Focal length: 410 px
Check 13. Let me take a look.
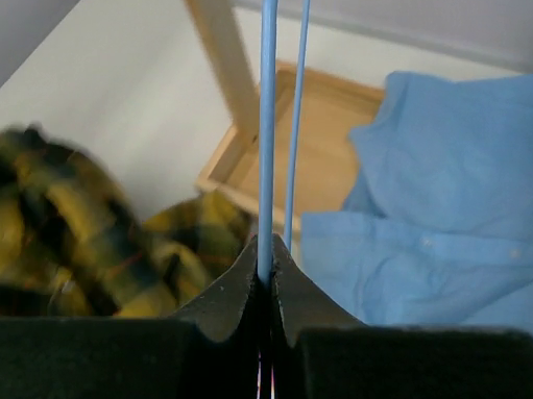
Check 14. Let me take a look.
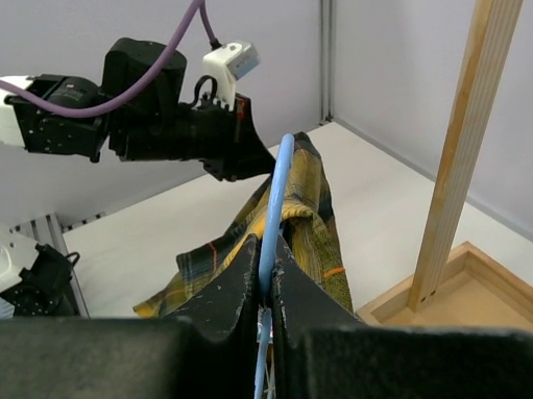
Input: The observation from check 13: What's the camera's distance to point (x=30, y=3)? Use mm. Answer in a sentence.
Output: I'd estimate 827 millimeters.
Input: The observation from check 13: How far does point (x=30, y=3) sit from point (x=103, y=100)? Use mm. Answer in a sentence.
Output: The distance is about 324 millimeters.
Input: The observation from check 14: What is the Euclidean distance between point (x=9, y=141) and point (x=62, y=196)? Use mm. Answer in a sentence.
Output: They're about 520 millimeters apart.
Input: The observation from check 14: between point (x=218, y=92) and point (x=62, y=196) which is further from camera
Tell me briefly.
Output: Point (x=62, y=196), I'd say.
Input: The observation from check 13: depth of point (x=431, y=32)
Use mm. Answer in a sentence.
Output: Its depth is about 646 millimeters.
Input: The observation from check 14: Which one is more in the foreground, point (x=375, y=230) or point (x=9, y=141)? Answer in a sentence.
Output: It's point (x=9, y=141).
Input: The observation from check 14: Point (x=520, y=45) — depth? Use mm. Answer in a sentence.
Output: It's 623 millimeters away.
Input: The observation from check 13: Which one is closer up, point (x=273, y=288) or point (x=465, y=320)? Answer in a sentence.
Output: The nearer one is point (x=273, y=288).
